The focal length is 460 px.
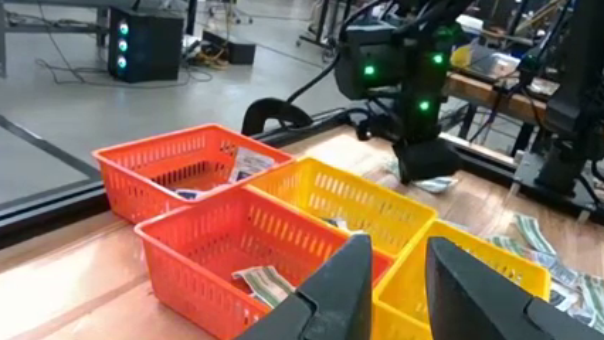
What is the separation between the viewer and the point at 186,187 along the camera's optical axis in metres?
0.49

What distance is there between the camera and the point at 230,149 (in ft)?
1.69

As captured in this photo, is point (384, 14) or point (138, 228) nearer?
point (138, 228)

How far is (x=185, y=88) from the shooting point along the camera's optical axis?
3.15 metres

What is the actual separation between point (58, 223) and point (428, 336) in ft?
0.99

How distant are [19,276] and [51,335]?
0.205ft

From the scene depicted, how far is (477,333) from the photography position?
6.8 centimetres

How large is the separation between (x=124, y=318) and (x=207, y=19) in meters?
3.91

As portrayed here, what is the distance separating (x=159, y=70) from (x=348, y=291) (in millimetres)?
3262

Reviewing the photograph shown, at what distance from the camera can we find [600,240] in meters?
0.56

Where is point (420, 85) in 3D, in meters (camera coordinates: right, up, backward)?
(0.135, 0.096, -0.513)

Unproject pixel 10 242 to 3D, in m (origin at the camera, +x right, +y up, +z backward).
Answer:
(-0.212, -0.054, -0.362)

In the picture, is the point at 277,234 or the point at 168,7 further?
the point at 168,7

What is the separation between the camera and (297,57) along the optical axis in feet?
14.14

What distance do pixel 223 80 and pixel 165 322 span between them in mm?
3287

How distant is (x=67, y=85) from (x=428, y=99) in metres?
2.75

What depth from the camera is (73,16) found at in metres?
3.63

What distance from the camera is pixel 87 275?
349mm

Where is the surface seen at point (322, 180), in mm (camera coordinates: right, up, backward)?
(24, -12, -492)

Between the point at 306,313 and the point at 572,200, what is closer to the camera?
the point at 306,313

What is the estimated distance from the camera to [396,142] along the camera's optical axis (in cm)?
56.7

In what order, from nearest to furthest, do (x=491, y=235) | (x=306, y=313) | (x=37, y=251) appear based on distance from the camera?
(x=306, y=313) → (x=37, y=251) → (x=491, y=235)

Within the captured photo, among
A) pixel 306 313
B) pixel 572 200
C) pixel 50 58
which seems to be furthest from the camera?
pixel 50 58
